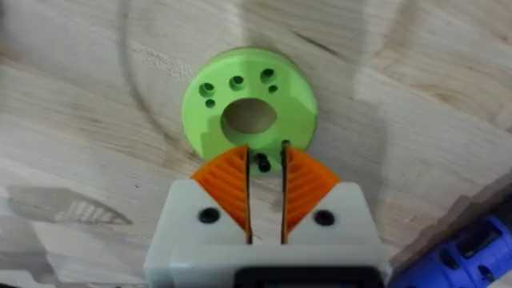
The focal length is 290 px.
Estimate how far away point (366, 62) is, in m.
0.19
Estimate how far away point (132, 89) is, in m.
0.20
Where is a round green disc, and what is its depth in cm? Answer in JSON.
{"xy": [248, 73], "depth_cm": 17.2}
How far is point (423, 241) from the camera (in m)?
0.27
